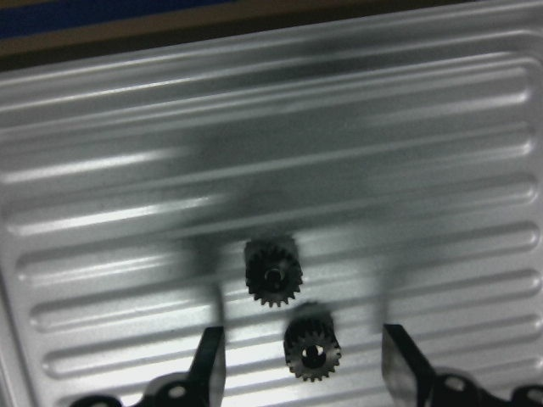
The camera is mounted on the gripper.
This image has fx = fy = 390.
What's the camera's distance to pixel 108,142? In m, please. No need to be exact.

0.15 meters

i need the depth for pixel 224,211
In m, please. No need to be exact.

0.15 meters

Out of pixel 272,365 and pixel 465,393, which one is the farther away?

pixel 272,365

